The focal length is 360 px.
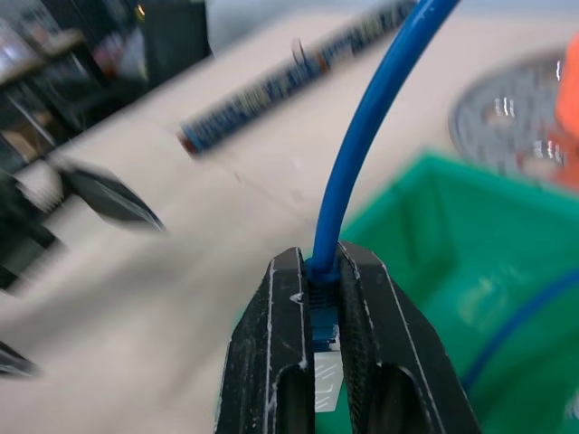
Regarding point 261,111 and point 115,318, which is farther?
point 261,111

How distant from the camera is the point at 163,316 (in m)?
0.286

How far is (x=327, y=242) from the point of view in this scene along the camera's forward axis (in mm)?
81

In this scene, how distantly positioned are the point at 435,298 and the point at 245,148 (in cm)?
30.3

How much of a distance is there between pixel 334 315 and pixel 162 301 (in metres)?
0.240

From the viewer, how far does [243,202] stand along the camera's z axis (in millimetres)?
360

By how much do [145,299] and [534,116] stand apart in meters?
0.368

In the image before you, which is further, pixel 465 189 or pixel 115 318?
pixel 115 318

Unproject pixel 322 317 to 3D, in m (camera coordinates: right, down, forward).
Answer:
(0.010, 0.026, 0.092)

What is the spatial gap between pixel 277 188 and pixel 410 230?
19.0 cm

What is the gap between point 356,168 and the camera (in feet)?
0.243

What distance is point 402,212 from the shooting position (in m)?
0.183

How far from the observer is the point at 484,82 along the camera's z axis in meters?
0.359

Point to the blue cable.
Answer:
[362, 154]

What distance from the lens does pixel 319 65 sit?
459 mm

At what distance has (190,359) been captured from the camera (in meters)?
0.249

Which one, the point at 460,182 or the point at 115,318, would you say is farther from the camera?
the point at 115,318

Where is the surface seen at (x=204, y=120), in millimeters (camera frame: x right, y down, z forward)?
(-96, -118, 432)
